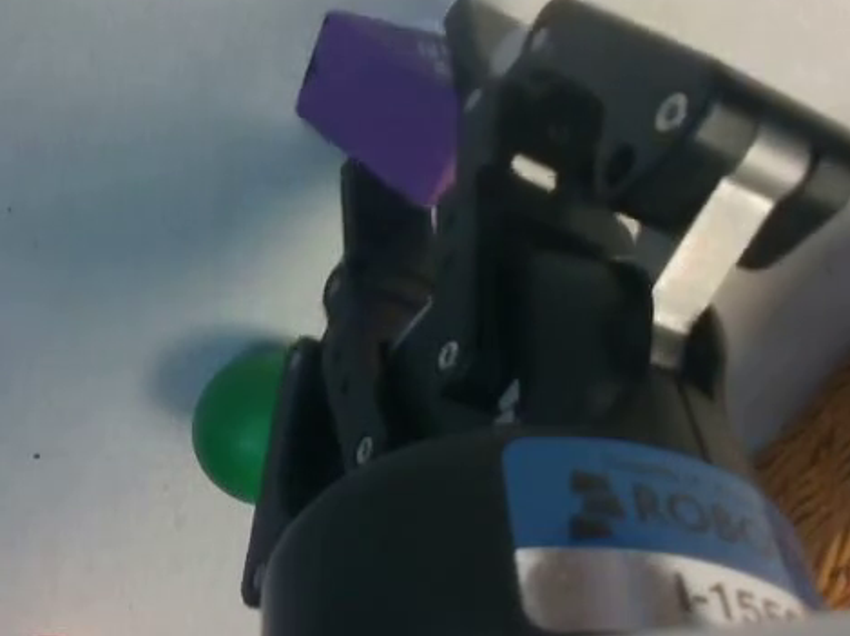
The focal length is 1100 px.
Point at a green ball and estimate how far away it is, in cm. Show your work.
Position in the image: (238, 403)
Endpoints: (219, 487), (246, 352)
Apparent size = √((246 - 219)² + (487 - 352)²) = 138 px
Actual size ≈ 3.8 cm
Depth = focal length · actual size / apparent size = 1100 · 3.8 / 138 = 30.3 cm
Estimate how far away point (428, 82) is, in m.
0.23
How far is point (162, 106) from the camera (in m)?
0.26
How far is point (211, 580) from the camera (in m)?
0.40
